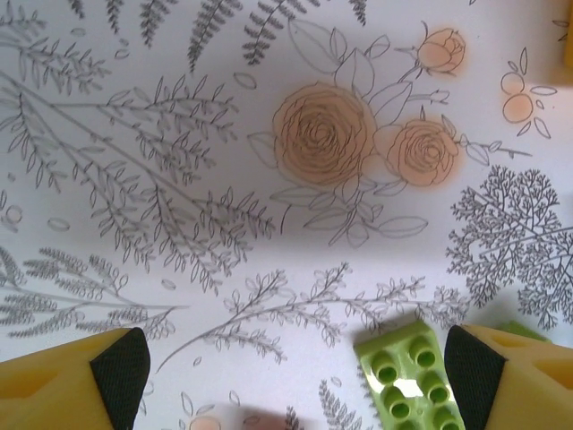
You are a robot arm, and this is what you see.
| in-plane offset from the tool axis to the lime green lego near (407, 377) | 45 mm to the right; 46 mm down |
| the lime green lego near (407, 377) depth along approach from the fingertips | 27 mm |
